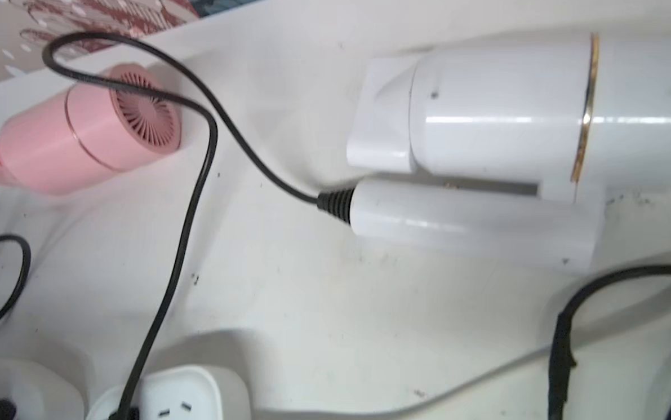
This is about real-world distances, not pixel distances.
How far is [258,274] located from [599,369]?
19.9 centimetres

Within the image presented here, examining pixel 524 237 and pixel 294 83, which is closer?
pixel 524 237

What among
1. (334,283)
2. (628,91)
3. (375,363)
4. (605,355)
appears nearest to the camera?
(628,91)

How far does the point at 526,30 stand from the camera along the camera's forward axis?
9.76 inches

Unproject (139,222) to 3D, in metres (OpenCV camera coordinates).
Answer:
(-0.154, 0.010, 0.319)

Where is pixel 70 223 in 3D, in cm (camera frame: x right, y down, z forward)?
(-22.7, 1.2, 35.2)

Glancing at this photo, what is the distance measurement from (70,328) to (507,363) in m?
0.313

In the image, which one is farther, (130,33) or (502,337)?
(130,33)

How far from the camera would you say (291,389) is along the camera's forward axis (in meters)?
0.220

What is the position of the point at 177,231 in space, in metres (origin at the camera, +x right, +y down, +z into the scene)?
(-0.118, 0.016, 0.300)

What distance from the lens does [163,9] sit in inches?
16.88

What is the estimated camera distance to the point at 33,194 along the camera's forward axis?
1.275 feet

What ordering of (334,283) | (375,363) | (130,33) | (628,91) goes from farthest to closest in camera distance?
(130,33), (334,283), (375,363), (628,91)

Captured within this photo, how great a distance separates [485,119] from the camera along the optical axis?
6.75 inches

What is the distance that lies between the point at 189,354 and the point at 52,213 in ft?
0.690

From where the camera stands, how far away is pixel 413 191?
203 mm

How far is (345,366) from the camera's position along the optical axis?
0.696ft

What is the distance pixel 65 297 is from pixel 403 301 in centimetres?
27.4

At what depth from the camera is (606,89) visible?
0.147 m

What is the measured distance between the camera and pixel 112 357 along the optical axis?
27.9 centimetres

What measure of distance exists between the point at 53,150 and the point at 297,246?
7.70 inches

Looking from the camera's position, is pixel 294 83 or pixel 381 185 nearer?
pixel 381 185

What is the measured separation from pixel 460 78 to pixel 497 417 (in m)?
0.153
